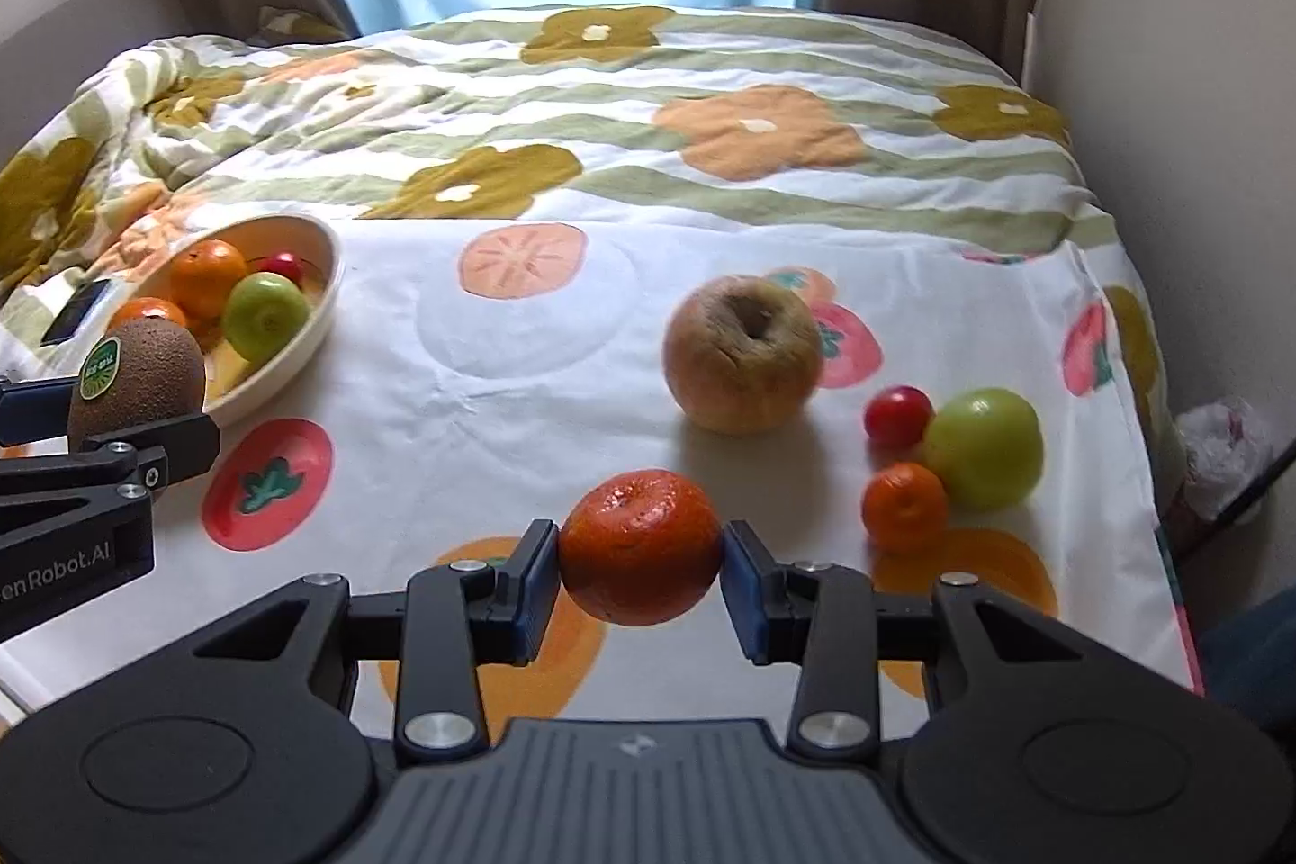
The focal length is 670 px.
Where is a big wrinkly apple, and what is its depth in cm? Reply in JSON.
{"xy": [742, 355], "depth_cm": 27.0}
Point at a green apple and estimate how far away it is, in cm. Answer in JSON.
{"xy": [983, 445], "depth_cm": 24.6}
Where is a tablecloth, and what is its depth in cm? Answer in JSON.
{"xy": [481, 363], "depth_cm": 35.3}
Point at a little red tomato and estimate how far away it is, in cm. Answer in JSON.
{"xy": [898, 417], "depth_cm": 28.4}
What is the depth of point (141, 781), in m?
0.039
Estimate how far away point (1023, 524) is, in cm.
26.2
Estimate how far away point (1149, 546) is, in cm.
19.2
